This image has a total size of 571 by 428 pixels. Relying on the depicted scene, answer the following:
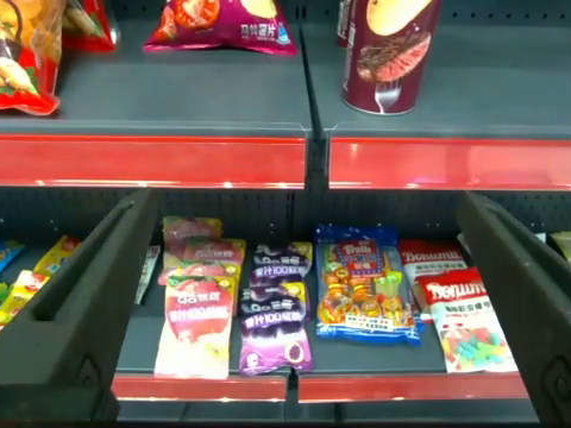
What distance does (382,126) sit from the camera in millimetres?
316

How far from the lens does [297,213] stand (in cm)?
76.9

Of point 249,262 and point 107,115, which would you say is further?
point 249,262

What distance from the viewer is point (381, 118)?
0.330 metres

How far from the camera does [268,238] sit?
789mm

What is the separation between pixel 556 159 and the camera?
0.316m

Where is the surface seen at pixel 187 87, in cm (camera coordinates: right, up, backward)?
(-9.3, 11.9, -36.9)

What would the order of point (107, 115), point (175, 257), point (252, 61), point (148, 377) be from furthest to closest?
point (175, 257)
point (148, 377)
point (252, 61)
point (107, 115)

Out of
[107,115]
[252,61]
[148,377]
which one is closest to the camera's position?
[107,115]

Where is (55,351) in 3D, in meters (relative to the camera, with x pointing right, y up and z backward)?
(-0.043, -0.026, -0.071)

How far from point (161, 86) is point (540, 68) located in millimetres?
405

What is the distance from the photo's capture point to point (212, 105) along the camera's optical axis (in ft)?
1.109

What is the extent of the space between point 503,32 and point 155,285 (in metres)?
0.666

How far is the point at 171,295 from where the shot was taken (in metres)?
0.641

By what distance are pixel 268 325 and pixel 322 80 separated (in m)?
0.396

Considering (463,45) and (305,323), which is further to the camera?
(305,323)

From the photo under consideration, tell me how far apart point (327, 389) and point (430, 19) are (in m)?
0.519

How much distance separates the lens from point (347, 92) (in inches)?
13.65

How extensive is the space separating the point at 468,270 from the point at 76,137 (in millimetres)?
641

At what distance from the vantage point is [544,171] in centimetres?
31.9

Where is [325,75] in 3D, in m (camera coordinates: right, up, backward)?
(0.040, 0.140, -0.400)

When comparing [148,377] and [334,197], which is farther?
[334,197]

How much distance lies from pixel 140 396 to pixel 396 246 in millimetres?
517
